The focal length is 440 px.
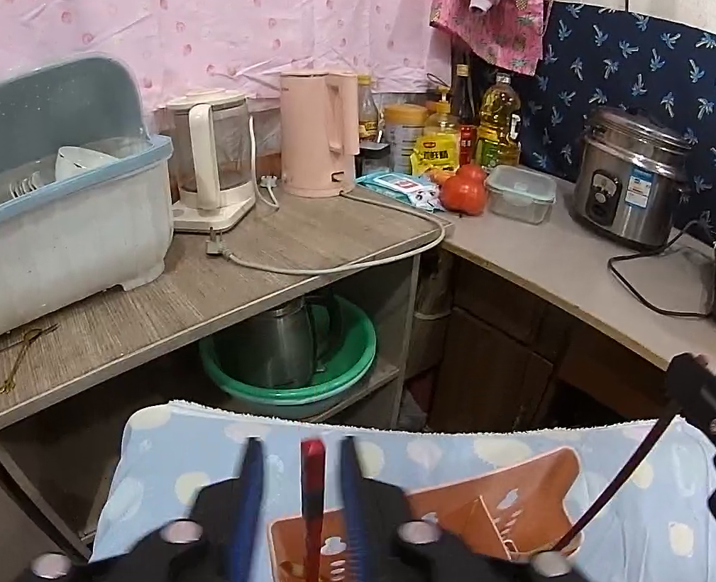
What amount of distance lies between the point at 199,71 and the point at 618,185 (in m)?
0.815

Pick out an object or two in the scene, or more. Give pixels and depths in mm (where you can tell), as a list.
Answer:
- white glass kettle [214,157]
- grey wooden counter [228,279]: 561 mm
- light blue cloth [172,500]: 324 mm
- covered dish drainer [30,215]: 370 mm
- red-tipped chopstick [311,534]

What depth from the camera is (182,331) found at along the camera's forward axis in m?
0.462

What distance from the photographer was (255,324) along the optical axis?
2.425 ft

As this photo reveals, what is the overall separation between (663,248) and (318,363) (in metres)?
0.794

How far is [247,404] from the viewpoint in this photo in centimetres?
72.8

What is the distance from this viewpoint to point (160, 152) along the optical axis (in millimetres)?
470

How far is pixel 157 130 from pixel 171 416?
0.506m

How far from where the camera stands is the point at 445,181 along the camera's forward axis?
0.853m

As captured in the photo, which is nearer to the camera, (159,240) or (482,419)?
(159,240)

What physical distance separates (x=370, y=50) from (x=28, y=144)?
0.794 m

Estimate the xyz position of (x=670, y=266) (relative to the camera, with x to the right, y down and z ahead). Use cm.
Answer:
(66.1, -6.9, 74.5)

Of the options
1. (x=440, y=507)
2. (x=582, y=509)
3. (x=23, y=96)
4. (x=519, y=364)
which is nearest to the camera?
(x=440, y=507)

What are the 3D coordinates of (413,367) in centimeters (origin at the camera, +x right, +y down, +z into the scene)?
(13.7, 18.4, 105.3)

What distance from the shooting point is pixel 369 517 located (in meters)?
0.082

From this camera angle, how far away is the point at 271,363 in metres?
0.779

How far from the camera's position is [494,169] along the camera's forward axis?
0.932 metres

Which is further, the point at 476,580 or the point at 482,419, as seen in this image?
the point at 482,419
